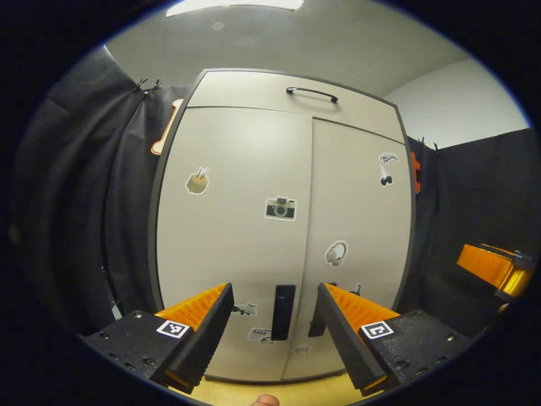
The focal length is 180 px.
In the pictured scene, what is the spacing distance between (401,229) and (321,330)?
26.8cm

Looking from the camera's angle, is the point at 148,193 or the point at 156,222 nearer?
the point at 156,222

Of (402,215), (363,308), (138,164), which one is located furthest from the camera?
(138,164)

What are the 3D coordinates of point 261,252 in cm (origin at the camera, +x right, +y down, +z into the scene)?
(-1.3, 8.4, 25.9)

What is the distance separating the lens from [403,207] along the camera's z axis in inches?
11.30

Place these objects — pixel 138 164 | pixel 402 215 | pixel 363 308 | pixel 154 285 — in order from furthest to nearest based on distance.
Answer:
pixel 138 164
pixel 402 215
pixel 154 285
pixel 363 308

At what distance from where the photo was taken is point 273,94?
29.8 centimetres

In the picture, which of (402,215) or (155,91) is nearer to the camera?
(402,215)

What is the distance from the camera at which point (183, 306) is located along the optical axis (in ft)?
0.31

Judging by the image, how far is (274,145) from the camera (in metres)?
0.28

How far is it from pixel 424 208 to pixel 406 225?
32.71 inches

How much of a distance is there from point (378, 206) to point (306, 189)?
140 millimetres

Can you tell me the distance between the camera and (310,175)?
279 millimetres

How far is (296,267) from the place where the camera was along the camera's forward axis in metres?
0.26

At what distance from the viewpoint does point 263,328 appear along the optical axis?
0.798ft

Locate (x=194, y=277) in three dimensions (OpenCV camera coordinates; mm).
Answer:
(-122, 133, 247)

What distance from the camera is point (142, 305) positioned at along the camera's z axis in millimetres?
504

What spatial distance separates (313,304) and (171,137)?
41.2 cm

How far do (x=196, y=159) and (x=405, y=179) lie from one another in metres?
0.40

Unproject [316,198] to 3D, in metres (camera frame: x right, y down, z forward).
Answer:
(0.072, -0.009, 0.277)

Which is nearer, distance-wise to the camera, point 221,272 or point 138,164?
point 221,272

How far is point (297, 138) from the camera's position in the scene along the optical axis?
286mm

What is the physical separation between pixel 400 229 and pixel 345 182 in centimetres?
15.9
